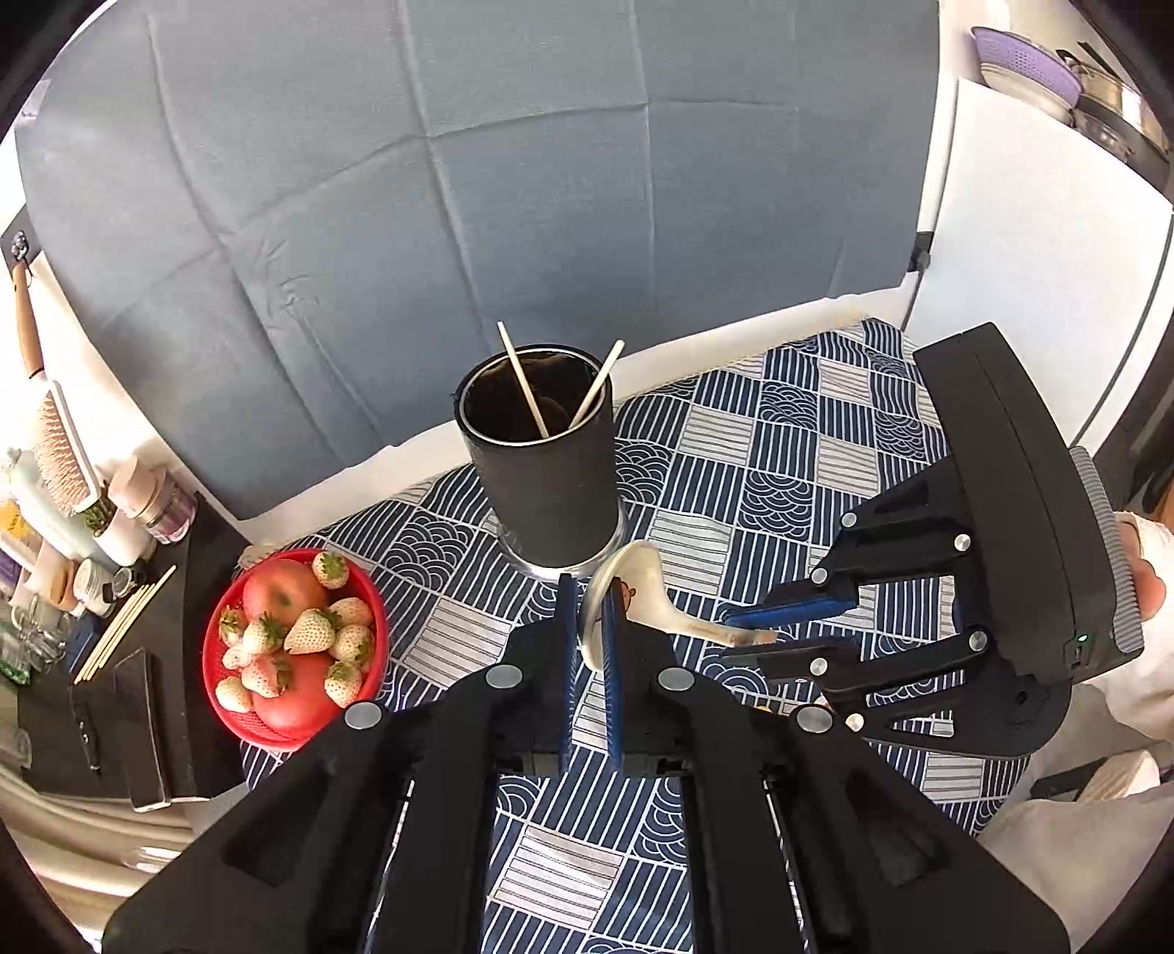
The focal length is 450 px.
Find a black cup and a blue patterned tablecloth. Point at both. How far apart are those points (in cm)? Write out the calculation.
Black cup: pixel (544, 470), depth ≈ 27.6 cm
Blue patterned tablecloth: pixel (771, 456), depth ≈ 44.0 cm
Difference across the image ≈ 21.9 cm
Depth difference = 44.0 - 27.6 = 16.4 cm
Distance = √(difference across the image² + depth difference²) = √(21.9² + 16.4²) = 27.4 cm
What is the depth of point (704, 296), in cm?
52.0
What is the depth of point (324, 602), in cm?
30.1
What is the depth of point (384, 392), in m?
0.43
